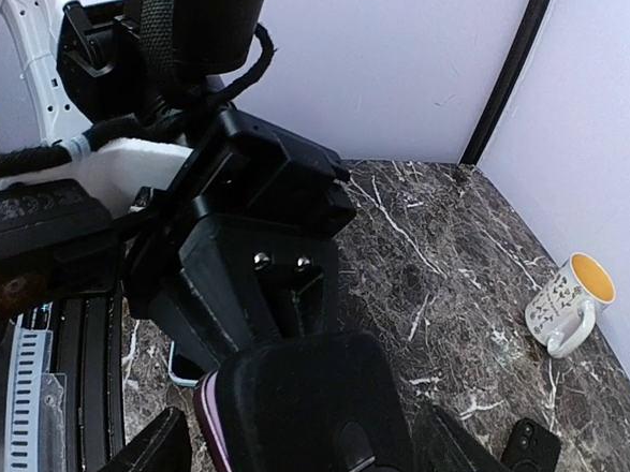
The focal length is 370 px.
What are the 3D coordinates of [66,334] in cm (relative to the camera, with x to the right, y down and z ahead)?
(-26.3, 10.4, 31.8)

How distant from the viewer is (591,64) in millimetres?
490

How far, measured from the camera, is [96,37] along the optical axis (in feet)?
0.543

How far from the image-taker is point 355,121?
2.233 ft

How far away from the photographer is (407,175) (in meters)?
0.673

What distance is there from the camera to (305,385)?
0.312 ft

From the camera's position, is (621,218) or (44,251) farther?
(621,218)

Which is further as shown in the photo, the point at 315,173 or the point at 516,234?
the point at 516,234

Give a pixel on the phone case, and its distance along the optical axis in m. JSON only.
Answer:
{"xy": [301, 391], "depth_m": 0.093}

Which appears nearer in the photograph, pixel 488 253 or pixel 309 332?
pixel 309 332

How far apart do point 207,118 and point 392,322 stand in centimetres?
34.7

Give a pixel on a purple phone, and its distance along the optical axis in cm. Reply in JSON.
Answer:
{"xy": [210, 417], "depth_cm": 9.0}

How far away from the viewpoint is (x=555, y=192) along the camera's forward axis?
2.012 feet

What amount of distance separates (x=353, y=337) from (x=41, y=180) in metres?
0.110

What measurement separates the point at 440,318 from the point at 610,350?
34.9 centimetres

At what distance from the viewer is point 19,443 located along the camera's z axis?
22.5cm

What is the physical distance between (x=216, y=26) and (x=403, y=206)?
0.505 metres

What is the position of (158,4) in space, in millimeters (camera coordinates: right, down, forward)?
(-62, -93, 118)

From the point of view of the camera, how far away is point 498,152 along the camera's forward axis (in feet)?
2.460
